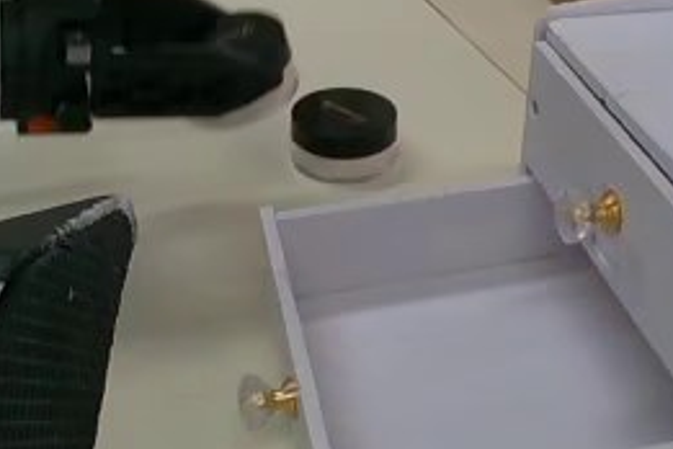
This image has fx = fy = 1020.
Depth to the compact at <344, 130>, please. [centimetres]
47.5 centimetres

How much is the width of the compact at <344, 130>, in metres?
0.048 metres

